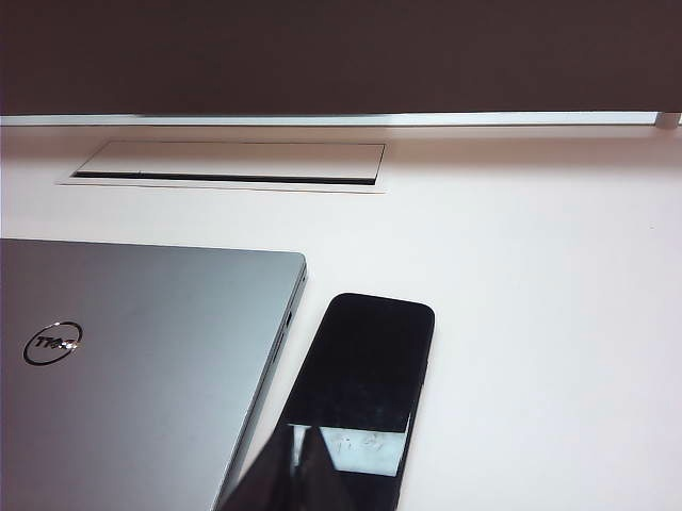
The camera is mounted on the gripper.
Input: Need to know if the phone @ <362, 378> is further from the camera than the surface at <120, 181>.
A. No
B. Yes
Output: A
